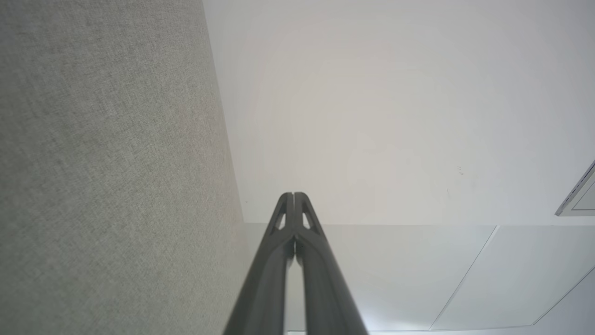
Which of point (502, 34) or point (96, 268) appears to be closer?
point (96, 268)

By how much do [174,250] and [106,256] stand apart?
75 millimetres

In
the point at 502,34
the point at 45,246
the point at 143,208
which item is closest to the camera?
the point at 45,246

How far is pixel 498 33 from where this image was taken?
374 millimetres

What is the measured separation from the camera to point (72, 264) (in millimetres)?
123

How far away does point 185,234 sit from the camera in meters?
0.234

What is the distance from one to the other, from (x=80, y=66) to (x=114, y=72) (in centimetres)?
2.6

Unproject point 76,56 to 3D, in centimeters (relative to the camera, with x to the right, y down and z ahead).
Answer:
(-12.8, -6.1, 12.6)

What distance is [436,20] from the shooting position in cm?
39.2

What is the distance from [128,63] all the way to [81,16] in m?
0.040

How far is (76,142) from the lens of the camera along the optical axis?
5.01 inches

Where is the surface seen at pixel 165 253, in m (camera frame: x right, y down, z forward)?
(-0.118, 0.084, 0.203)

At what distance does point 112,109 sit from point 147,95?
0.040m

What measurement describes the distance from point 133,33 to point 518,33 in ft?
1.847

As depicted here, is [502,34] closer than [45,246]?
No

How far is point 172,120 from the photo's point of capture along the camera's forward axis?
220mm

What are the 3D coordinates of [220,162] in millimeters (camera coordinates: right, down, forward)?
(-114, 3, 340)

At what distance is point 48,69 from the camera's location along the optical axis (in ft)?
0.363

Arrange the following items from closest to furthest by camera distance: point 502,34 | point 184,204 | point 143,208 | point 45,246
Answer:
point 45,246, point 143,208, point 184,204, point 502,34

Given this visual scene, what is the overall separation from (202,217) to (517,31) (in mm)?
583

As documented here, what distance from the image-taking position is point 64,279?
118mm

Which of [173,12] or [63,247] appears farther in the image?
[173,12]

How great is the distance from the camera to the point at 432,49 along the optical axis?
0.406 metres
